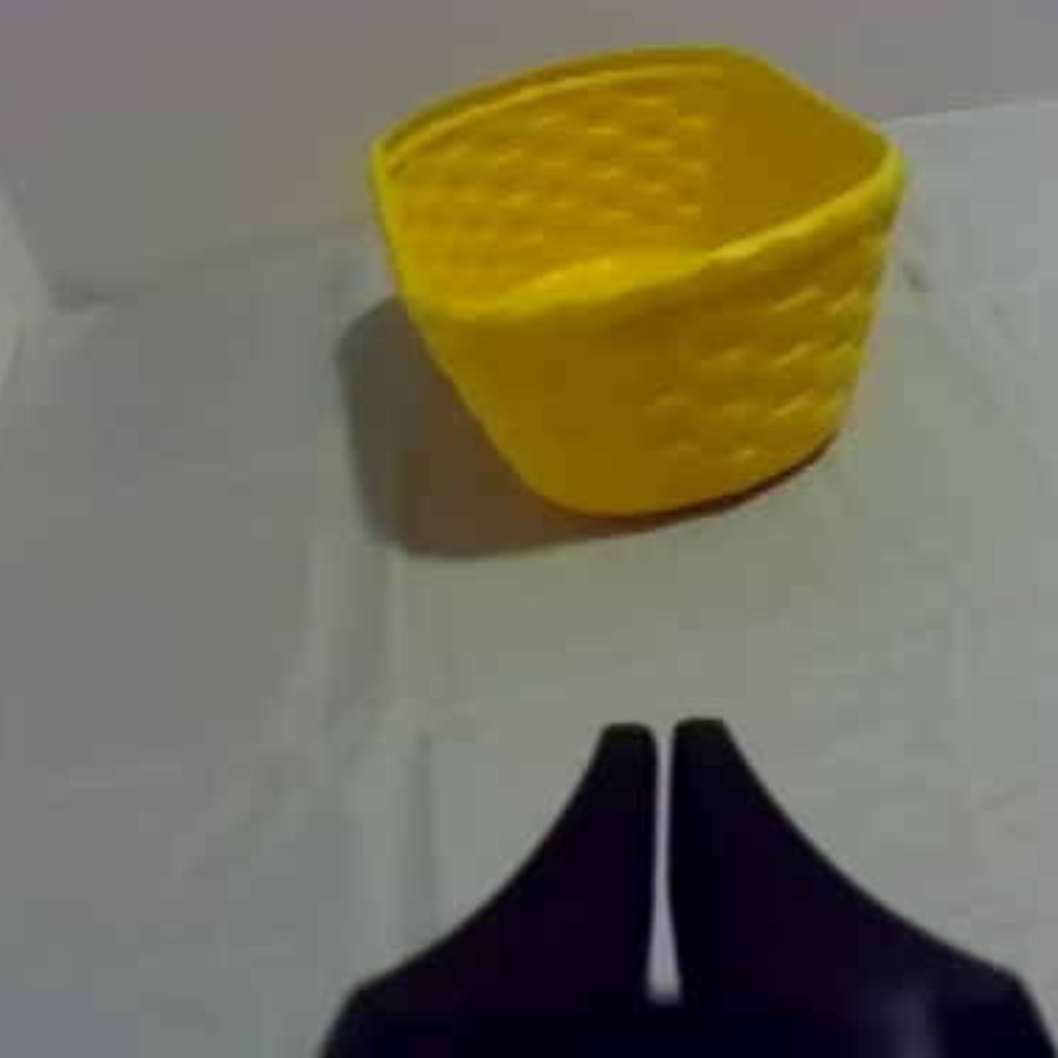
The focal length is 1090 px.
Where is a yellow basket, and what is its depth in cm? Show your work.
Location: (648, 339)
Edge pixels: (418, 334), (892, 224)
Apparent span = sqrt((892 - 418)^2 + (334 - 224)^2) = 487 px
True span ≈ 17.2 cm
Distance from the camera = focal length * true span / apparent span = 1090 * 17.2 / 487 = 38.5 cm
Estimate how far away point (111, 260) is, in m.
0.656
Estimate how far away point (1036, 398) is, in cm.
44.0
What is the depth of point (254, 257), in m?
0.669
